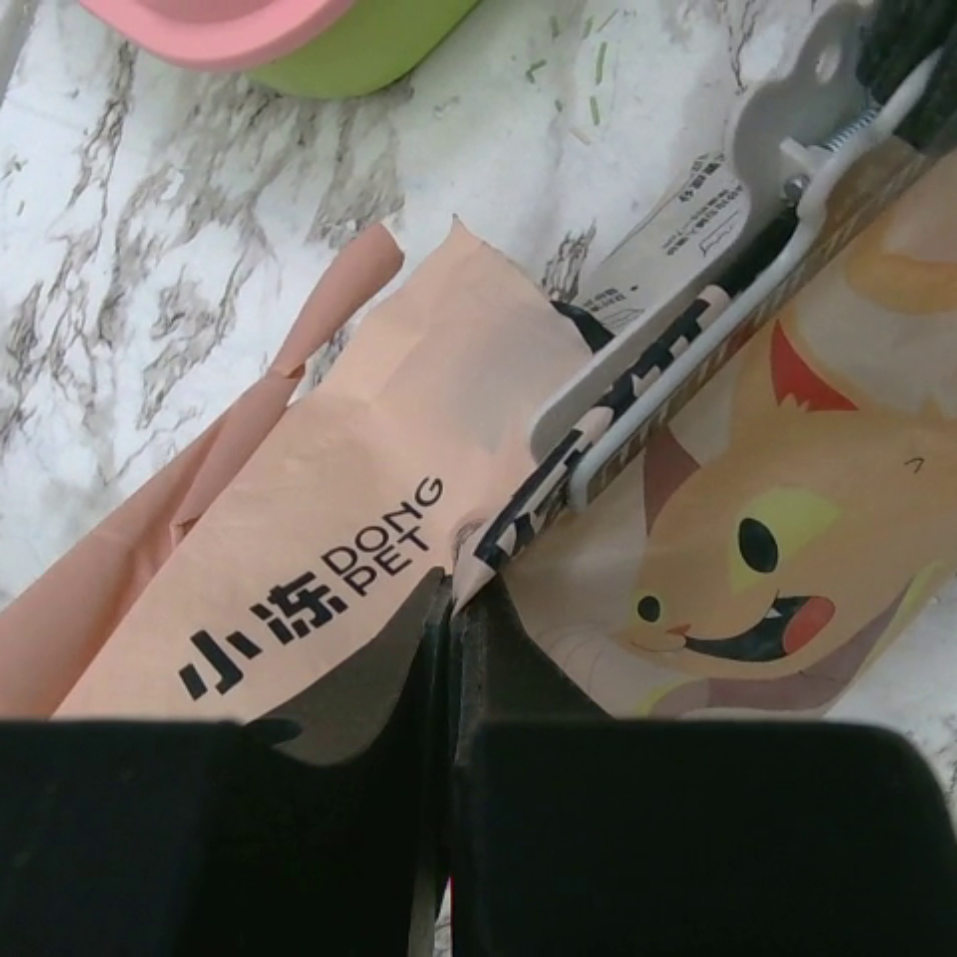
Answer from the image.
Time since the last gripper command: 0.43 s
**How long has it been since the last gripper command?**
It has been 0.43 s since the last gripper command.

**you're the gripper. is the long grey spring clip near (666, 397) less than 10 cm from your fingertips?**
yes

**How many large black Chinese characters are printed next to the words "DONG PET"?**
Two

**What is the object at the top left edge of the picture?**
A pink and green container

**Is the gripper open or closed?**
The gripper is closed.

